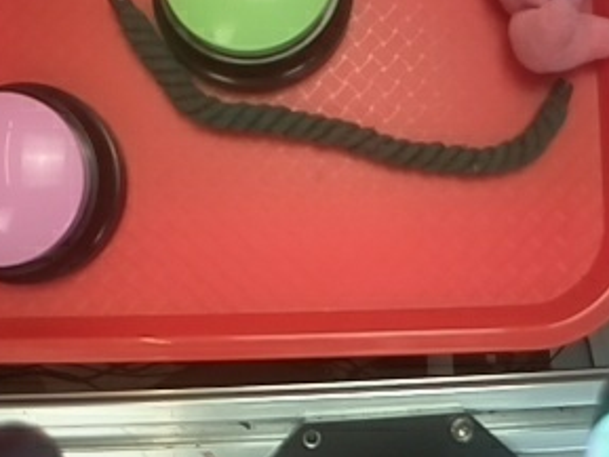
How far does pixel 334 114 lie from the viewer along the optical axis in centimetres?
31.2

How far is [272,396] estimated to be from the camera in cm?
29.4

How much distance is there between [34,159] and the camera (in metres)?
0.278

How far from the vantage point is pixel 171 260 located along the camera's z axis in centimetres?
31.0

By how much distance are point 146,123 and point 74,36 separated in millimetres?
52

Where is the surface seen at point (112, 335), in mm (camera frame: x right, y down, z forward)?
(-82, 46, 299)

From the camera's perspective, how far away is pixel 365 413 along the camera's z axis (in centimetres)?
28.8

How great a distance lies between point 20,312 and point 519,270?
222 millimetres

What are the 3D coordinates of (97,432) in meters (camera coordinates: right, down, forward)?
(-0.088, 0.087, 0.297)

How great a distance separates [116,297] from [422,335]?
5.28 inches

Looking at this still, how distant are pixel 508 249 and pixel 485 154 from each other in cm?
4.4

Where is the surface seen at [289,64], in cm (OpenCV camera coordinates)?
(-0.7, -7.0, 29.8)

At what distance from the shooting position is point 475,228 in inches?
12.14

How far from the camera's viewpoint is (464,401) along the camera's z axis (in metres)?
0.290

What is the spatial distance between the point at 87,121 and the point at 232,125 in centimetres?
6.2

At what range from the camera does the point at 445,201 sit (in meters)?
0.309

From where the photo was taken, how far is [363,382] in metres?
0.294

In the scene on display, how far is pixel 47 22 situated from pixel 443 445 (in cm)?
25.2
